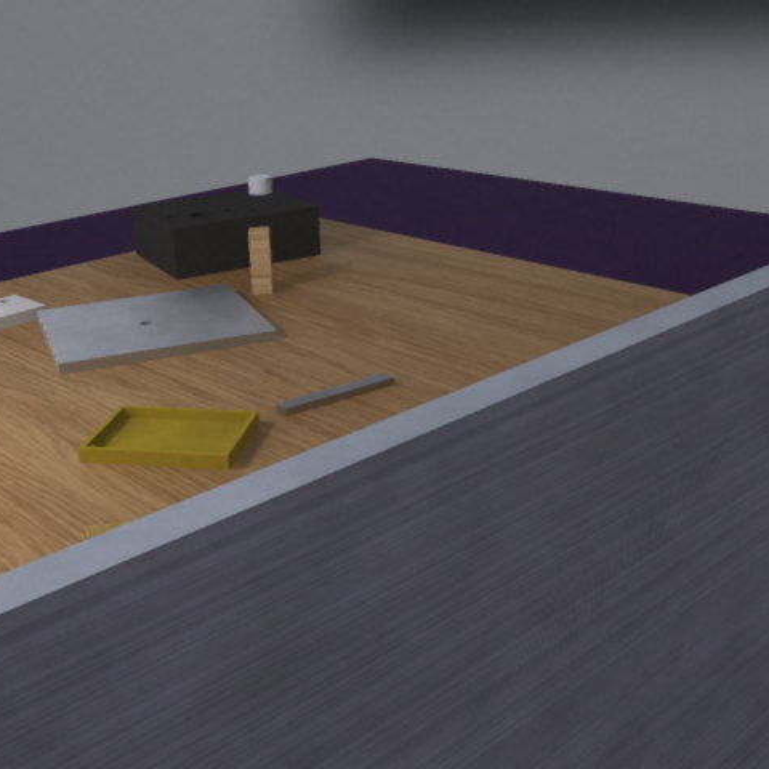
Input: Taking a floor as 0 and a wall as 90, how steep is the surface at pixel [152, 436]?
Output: 0 deg
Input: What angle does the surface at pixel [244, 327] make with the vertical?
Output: 88 deg
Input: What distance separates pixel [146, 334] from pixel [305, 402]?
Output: 23.2cm
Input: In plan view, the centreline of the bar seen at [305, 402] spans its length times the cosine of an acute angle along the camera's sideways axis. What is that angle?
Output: 36 deg
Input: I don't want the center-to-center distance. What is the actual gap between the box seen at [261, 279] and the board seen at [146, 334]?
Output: 2.1cm
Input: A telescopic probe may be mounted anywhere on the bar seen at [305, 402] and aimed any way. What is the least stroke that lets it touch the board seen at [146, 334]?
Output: 14.7cm
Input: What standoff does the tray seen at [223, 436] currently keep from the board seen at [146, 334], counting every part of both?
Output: 12.3cm
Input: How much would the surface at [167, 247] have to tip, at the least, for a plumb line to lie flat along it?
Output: 0 deg
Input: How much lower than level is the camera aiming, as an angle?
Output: 21 deg
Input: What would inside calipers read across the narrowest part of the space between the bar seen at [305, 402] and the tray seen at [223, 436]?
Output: 2.4cm
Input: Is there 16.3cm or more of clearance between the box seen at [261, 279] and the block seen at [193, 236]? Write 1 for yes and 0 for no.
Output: 0
